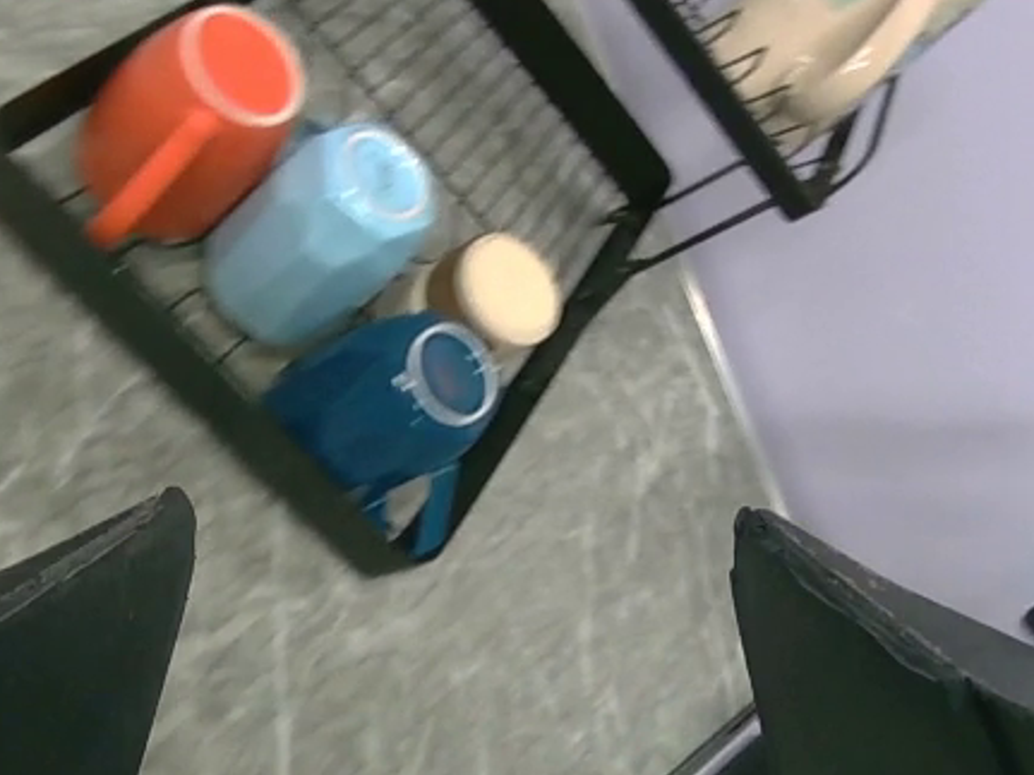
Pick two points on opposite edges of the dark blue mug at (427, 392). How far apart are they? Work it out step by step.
Actual size ≈ 9.5 cm
Edge pixels: (338, 482), (479, 341)
Size in pixels = √((479 - 338)² + (482 - 341)²) = 199 px
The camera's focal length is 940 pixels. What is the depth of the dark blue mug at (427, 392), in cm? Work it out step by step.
Distance from the camera = focal length × actual size / size in pixels = 940 × 9.5 / 199 = 44.9 cm
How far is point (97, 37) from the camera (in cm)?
51.3
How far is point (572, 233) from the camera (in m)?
0.71
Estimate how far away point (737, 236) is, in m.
0.83
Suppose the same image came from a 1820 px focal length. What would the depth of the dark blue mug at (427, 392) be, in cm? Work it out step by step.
Distance from the camera = focal length × actual size / size in pixels = 1820 × 9.5 / 199 = 86.9 cm
